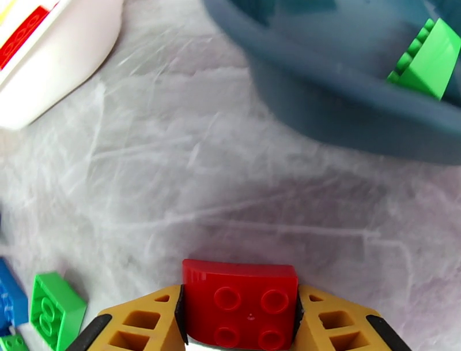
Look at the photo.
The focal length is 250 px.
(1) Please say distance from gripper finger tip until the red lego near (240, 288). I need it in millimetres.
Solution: 14 mm
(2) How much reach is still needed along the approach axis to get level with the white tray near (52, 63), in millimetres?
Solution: 55 mm
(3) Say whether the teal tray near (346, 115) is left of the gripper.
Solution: no
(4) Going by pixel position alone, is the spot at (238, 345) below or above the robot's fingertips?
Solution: below
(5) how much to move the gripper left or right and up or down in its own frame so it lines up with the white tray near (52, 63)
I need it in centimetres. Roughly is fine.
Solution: 11 cm left and 10 cm up
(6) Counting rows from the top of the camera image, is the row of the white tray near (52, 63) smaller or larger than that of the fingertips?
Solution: smaller
